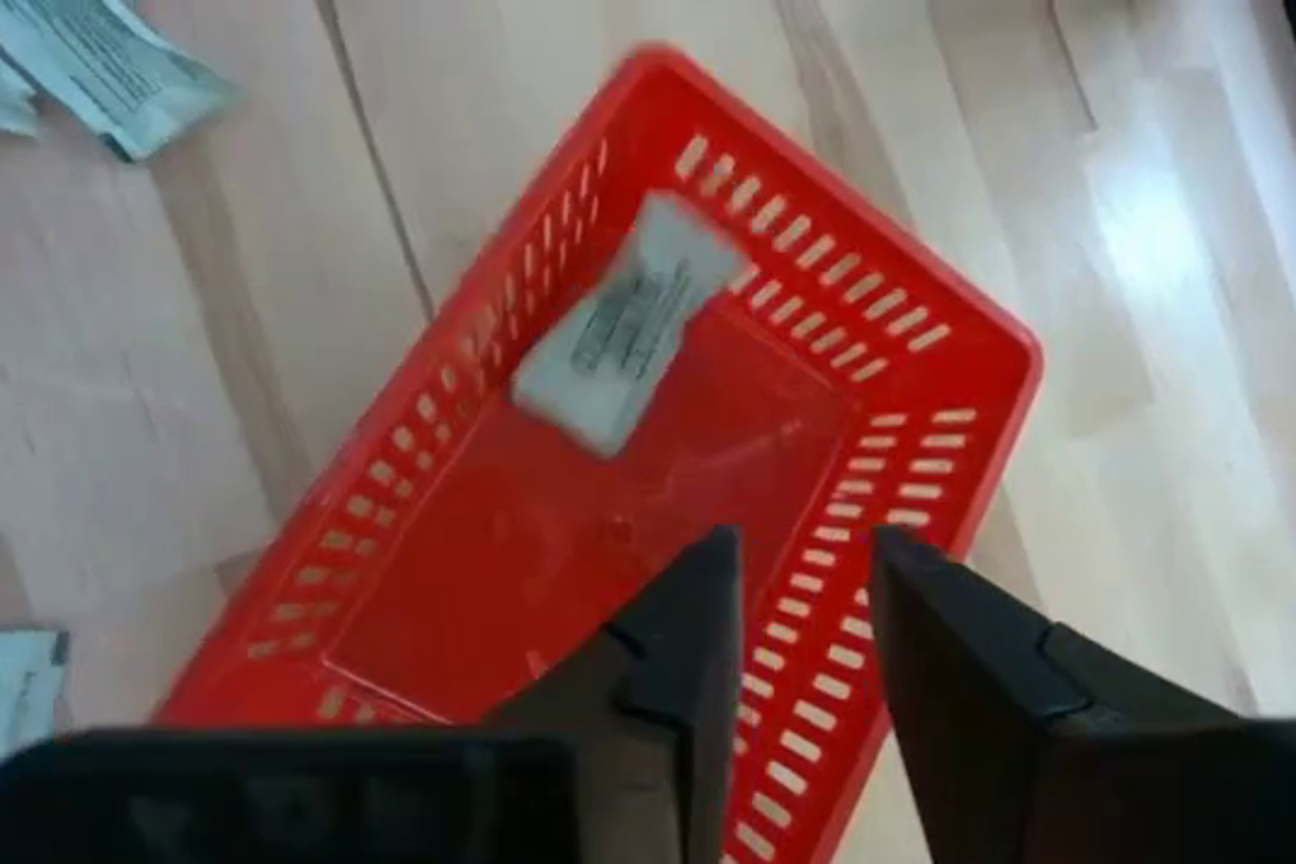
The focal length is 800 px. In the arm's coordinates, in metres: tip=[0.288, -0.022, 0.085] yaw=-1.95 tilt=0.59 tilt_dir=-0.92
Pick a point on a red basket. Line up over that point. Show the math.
Red basket: at (962, 328)
Spot straight below the gripper: (663, 557)
Gap right in the image ≈ 0.059 m
Gap up in the image ≈ 0.054 m
Image right, in the arm's axes = (cos(yaw), sin(yaw)) = (cos(-1.95), sin(-1.95)) = (-0.370, -0.929)
Image up, in the arm's axes = (-sin(yaw), cos(yaw)) = (0.929, -0.370)
Move = gap right × image right + gap up × image up = 0.059 × (-0.370, -0.929) + 0.054 × (0.929, -0.370) = (0.028, -0.075) m
Target = tip + move = (0.288, -0.022) + (0.028, -0.075) = (0.316, -0.097) m
Length of the move = √(0.028² + (-0.075)²) = 0.080 m
Lined up to begin with (within 0.02 m)? 0.080 ≥ 0.02, so no
